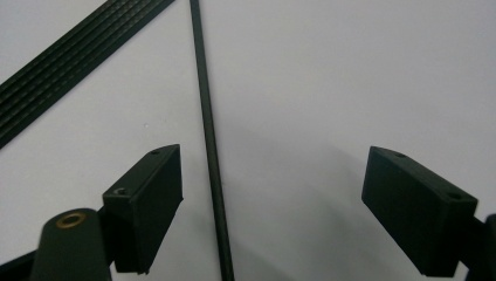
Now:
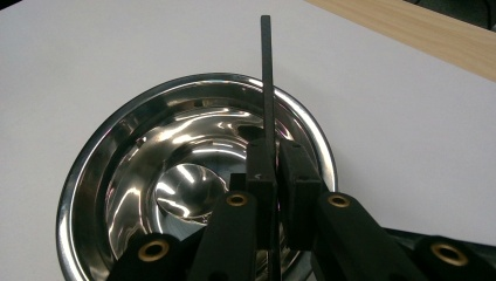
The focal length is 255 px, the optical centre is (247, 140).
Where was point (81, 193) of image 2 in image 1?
out of view
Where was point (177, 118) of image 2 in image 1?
out of view
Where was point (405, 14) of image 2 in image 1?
out of view
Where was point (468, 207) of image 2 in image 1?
out of view
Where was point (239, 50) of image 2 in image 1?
out of view
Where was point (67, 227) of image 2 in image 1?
out of view
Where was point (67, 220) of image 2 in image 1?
out of view
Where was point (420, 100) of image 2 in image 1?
out of view
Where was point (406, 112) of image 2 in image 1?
out of view
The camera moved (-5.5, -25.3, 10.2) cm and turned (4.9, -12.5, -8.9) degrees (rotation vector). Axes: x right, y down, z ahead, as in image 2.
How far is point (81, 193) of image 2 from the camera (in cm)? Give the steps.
Same point in image 1: out of view, so can't triangulate
Depth by eye: about 13.1 cm
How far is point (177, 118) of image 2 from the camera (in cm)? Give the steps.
Same point in image 1: out of view, so can't triangulate
Depth by eye: about 16.9 cm
